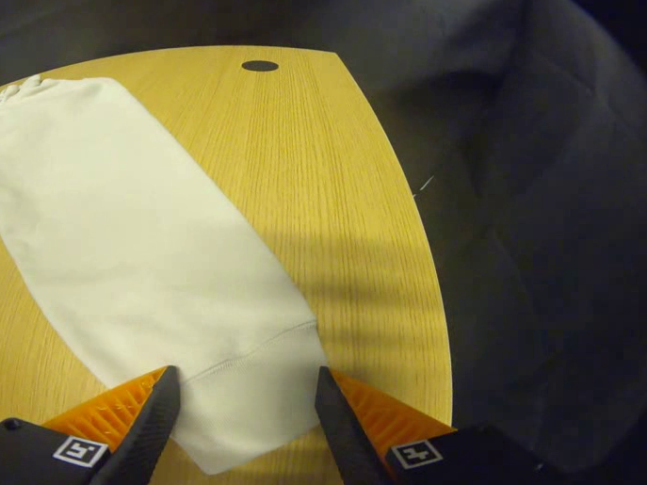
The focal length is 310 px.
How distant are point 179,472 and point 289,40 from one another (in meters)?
0.684

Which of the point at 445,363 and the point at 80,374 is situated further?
the point at 445,363

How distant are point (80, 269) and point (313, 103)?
0.297 m

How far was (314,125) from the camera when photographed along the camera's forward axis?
0.279 meters

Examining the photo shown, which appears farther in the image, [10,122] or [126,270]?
[10,122]

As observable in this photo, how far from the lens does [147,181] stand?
197 millimetres

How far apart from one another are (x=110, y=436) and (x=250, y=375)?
0.088m

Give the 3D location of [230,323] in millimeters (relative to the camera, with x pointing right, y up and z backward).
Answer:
(-49, -50, -153)

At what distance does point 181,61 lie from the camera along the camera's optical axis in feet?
1.213

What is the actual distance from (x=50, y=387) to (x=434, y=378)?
0.233 metres

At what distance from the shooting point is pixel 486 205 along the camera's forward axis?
0.552 metres

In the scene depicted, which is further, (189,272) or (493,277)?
(493,277)

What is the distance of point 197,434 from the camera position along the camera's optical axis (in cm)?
11.4

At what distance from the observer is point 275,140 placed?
0.253 metres

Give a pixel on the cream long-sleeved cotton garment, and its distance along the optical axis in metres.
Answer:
(96, 218), 0.167 metres

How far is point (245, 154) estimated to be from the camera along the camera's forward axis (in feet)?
0.769

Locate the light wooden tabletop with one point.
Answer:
(340, 218)

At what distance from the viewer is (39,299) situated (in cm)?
12.4

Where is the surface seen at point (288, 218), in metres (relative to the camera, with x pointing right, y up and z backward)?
(-0.024, 0.019, -0.208)
